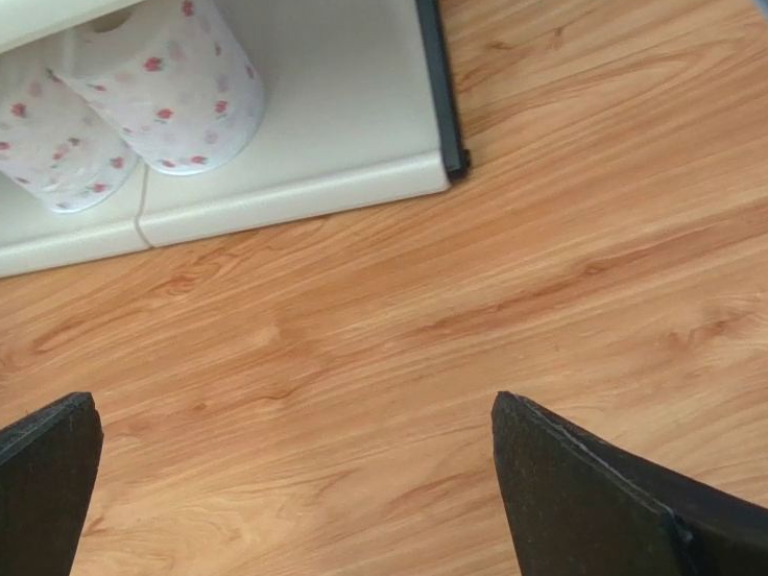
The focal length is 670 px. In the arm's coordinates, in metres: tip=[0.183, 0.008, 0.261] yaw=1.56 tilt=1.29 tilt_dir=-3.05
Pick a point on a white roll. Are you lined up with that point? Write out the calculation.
White roll: at (157, 65)
Where the gripper would land, going straight down: (469, 526)
Offset right in the image ≈ -0.139 m
Offset up in the image ≈ 0.264 m
Image right, in the arm's axes = (cos(yaw), sin(yaw)) = (cos(1.56), sin(1.56)) = (0.011, 1.000)
Image up, in the arm's axes = (-sin(yaw), cos(yaw)) = (-1.000, 0.011)
Move = offset right · image right + offset up · image up = -0.139 · (0.011, 1.000) + 0.264 · (-1.000, 0.011) = (-0.266, -0.136) m
Goal = tip + move = (0.183, 0.008) + (-0.266, -0.136) = (-0.083, -0.128) m
Length of the move = √((-0.266)² + (-0.136)²) = 0.299 m
Lined up (within 0.02 m)? 0.299 ≥ 0.02, so no
